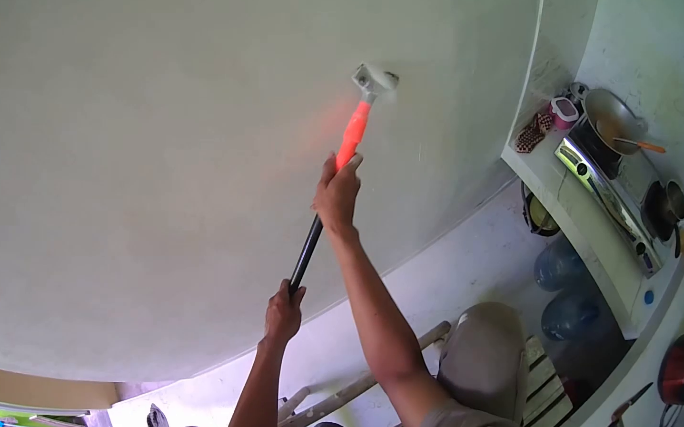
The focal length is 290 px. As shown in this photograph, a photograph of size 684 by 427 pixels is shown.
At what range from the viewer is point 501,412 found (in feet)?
0.881

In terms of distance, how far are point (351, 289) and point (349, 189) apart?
160 mm

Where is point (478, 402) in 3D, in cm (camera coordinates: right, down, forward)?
(17.5, 23.0, 27.7)

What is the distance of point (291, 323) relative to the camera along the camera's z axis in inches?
20.51

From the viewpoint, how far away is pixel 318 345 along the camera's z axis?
1610mm

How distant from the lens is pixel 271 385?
1.375 feet

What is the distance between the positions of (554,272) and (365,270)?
4.797 ft

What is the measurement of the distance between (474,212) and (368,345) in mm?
1578

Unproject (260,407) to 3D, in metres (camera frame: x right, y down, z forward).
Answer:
(-0.117, 0.300, 0.366)

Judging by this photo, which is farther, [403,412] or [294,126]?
[294,126]

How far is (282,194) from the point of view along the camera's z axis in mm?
581

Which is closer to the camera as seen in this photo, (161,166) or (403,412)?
(403,412)

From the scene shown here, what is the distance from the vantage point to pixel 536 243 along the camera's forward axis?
151.0 centimetres

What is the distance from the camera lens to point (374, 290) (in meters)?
0.433

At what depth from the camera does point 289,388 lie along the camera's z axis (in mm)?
1567

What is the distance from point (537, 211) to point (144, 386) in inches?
131.07

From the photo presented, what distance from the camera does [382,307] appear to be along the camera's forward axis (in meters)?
0.423

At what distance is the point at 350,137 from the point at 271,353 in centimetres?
39.8

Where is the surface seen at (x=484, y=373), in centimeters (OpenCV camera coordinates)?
(17.5, 18.9, 28.3)

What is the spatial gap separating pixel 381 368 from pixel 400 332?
62 millimetres
